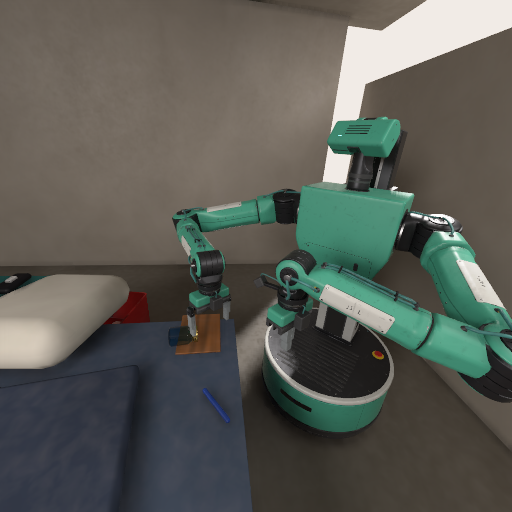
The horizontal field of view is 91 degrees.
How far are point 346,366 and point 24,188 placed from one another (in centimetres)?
256.9

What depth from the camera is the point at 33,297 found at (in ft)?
2.821

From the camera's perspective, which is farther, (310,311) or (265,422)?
(265,422)

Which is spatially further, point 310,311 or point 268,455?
point 268,455

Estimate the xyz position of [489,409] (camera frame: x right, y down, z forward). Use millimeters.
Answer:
(1045, 687, 1114)

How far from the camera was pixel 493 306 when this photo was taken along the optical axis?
456 millimetres

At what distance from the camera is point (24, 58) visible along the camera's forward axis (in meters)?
1.639

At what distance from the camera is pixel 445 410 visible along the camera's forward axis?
118.3 cm

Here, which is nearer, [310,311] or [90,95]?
[310,311]

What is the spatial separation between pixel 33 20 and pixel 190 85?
98.8 cm

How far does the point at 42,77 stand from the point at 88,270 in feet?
4.693

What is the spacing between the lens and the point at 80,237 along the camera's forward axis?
216.2 cm

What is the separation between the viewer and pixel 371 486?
897 millimetres

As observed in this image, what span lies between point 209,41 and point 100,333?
197.8 centimetres

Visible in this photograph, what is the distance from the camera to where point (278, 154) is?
2112 millimetres

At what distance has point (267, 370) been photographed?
1108mm

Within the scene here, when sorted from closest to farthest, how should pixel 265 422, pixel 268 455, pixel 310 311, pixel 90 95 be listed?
pixel 310 311
pixel 268 455
pixel 265 422
pixel 90 95

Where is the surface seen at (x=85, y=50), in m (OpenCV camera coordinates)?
(-1.141, -1.375, 1.666)

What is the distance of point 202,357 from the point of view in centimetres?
88.1

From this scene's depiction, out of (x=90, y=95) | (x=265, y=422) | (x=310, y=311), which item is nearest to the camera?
(x=310, y=311)

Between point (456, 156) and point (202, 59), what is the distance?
173.8cm

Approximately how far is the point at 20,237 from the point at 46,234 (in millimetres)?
205

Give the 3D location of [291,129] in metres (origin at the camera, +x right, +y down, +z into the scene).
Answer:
(0.292, -1.040, 2.046)
